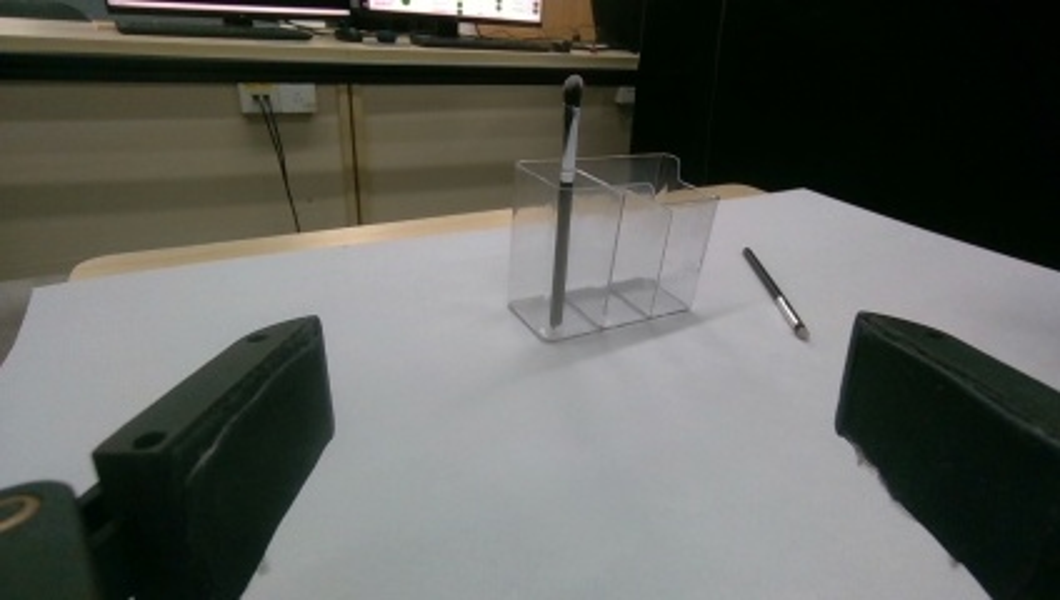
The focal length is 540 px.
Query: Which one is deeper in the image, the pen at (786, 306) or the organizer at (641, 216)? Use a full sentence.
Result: When the organizer at (641, 216) and the pen at (786, 306) are compared by camera distance, the farther is the pen.
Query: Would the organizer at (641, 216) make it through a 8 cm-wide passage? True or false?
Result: false
